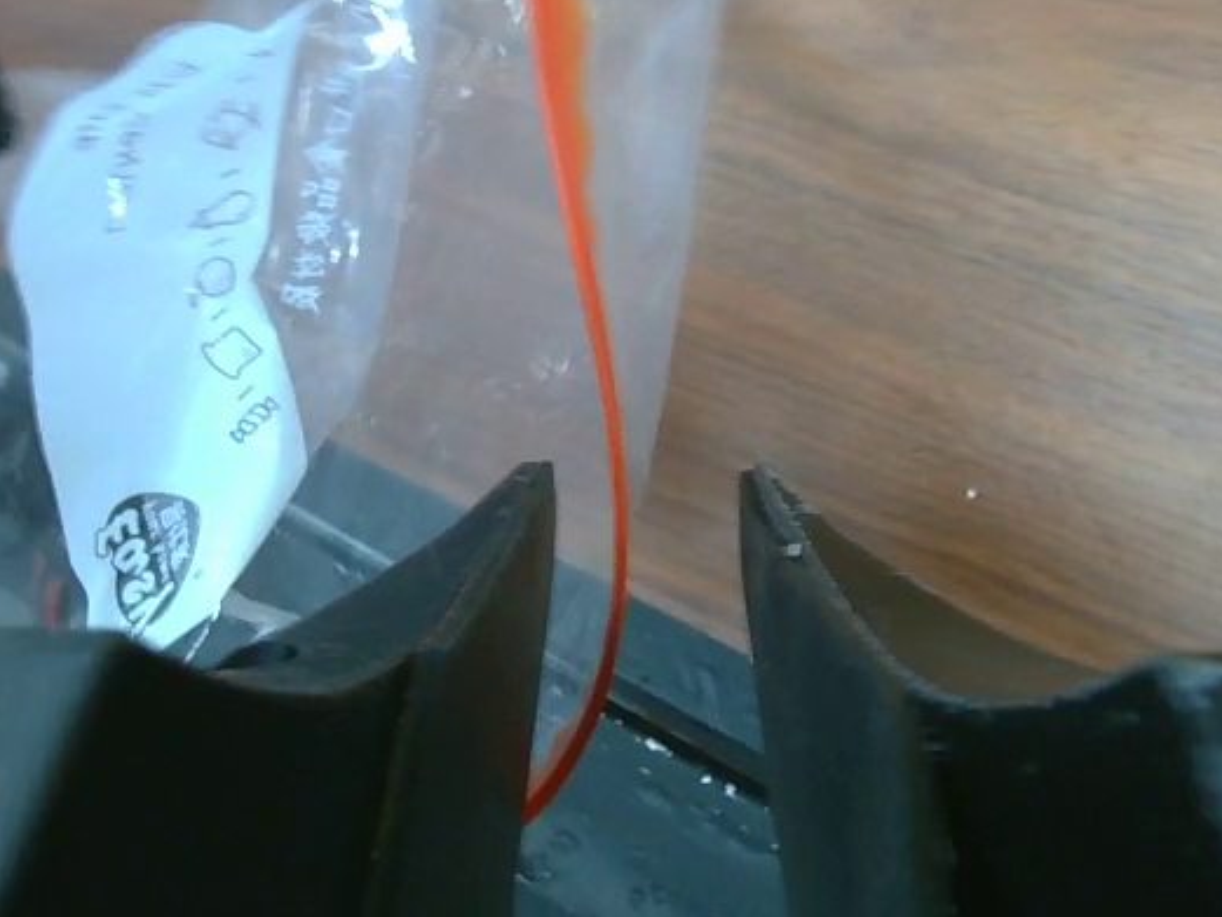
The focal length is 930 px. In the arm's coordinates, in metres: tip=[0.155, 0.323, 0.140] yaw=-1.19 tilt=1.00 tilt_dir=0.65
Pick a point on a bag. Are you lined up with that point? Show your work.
Bag: pixel (338, 198)
Spot straight below the gripper: (815, 462)
Offset right in the picture ~ -0.167 m
Offset up in the picture ~ 0.089 m
Picture right, in the arm's axes = (cos(yaw), sin(yaw)) = (cos(-1.19), sin(-1.19)) = (0.372, -0.928)
Picture up, in the arm's axes = (-sin(yaw), cos(yaw)) = (0.928, 0.372)
Move = offset right * picture right + offset up * picture up = -0.167 * (0.372, -0.928) + 0.089 * (0.928, 0.372) = (0.020, 0.188) m
Target = tip + move = (0.155, 0.323) + (0.020, 0.188) = (0.175, 0.511) m
Length of the move = sqrt(0.020**2 + 0.188**2) = 0.189 m
Lined up (within 0.02 m)? 0.189 >= 0.02, so no
